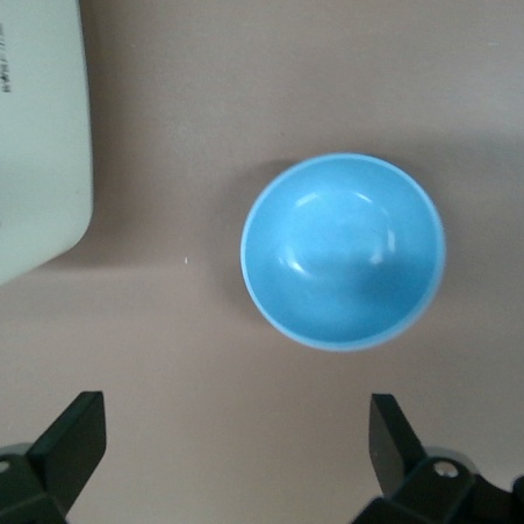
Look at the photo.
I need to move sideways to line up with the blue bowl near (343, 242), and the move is 6.9 cm to the right.
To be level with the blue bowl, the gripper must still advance 17.9 cm.
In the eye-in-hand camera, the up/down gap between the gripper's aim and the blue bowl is 5.3 cm up.
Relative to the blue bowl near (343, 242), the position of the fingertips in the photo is lower.
